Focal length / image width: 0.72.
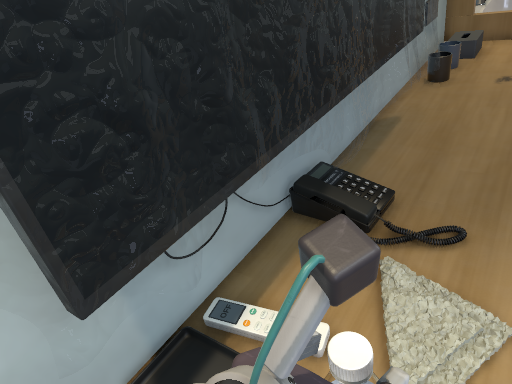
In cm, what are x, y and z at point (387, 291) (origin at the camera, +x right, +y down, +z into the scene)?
(19.5, 14.7, 54.9)

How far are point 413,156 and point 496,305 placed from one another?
457 mm

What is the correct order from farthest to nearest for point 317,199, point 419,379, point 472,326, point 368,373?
point 317,199
point 472,326
point 419,379
point 368,373

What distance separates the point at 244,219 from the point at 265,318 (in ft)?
0.630

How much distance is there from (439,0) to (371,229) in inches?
52.53

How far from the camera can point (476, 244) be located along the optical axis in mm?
615

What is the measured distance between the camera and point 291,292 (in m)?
0.130

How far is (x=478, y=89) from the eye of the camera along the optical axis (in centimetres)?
117.9

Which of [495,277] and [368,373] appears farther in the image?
[495,277]

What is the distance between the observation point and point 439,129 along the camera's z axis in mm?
992

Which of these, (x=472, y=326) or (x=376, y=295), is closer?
(x=472, y=326)

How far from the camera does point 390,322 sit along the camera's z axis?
0.504m

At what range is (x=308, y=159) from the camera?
2.741 feet

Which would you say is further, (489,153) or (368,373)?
(489,153)

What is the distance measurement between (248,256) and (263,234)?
63 mm

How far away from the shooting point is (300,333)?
5.75 inches

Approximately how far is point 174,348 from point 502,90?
1.191 m

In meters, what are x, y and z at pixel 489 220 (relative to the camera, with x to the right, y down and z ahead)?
(0.415, 0.051, 0.659)

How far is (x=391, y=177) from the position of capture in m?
0.834

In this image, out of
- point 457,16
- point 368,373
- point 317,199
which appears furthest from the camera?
point 457,16

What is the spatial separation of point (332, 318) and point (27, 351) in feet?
1.262

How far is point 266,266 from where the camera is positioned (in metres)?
0.661

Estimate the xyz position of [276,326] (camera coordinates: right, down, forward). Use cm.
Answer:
(0.7, 4.8, 13.2)
